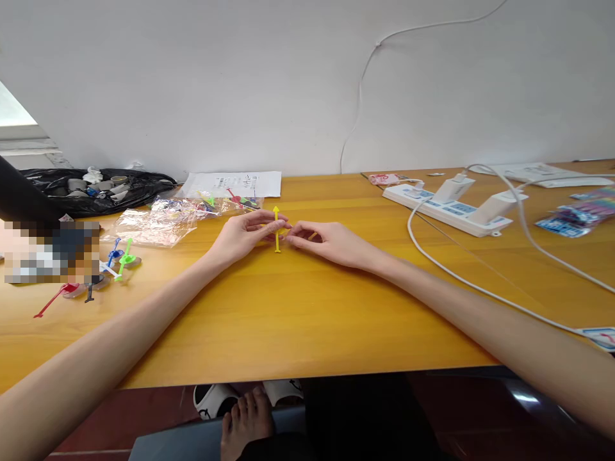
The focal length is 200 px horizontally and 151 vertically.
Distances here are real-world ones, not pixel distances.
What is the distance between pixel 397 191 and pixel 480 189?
1.259 ft

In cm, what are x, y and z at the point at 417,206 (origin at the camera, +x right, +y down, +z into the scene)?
(21.5, -6.6, 46.6)

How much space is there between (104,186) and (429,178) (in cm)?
91.2

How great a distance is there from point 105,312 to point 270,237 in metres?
0.262

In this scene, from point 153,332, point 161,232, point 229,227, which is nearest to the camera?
point 153,332

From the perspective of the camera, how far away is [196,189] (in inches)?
19.59

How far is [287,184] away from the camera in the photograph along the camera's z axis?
65.5 centimetres

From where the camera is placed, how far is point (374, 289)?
29.2cm

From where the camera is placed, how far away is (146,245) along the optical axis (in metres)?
0.311

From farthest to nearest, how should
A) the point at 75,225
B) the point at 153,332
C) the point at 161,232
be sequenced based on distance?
1. the point at 75,225
2. the point at 161,232
3. the point at 153,332

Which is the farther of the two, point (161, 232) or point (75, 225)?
point (75, 225)

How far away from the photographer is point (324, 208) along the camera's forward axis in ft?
1.601

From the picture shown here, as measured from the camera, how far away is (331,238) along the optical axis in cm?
29.0

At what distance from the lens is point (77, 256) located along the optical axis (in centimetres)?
42.3

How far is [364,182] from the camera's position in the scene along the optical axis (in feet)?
2.018

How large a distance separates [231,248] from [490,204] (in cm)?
41.8

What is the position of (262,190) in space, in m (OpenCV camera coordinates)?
(-0.119, -0.140, 0.514)

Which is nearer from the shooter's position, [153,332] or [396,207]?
[153,332]

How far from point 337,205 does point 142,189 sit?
47.1cm

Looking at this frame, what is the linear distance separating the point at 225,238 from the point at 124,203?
35.1cm

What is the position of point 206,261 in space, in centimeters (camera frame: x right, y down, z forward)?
(-12.8, 5.2, 23.9)

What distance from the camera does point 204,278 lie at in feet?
0.757

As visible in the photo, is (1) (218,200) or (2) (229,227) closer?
(2) (229,227)
